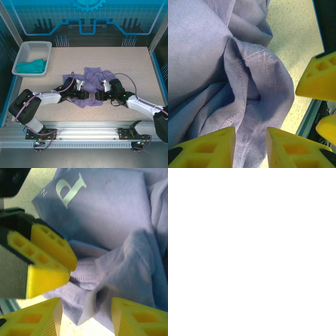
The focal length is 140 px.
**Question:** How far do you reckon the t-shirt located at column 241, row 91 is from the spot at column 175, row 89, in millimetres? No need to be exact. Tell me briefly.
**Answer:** approx 50 millimetres

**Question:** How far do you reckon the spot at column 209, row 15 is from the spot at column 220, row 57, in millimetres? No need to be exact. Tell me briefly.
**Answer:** approx 32 millimetres

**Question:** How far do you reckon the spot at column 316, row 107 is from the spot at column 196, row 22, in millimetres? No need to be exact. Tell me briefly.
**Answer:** approx 399 millimetres

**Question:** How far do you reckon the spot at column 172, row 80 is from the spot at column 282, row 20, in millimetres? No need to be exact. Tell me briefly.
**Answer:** approx 279 millimetres

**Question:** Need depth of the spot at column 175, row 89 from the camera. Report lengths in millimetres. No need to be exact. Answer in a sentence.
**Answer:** The camera is 90 millimetres from the spot at column 175, row 89.

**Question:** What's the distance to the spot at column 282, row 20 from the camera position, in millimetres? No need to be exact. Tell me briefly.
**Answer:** Maybe 298 millimetres.

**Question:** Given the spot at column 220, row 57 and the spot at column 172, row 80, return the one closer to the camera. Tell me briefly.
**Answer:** The spot at column 172, row 80.

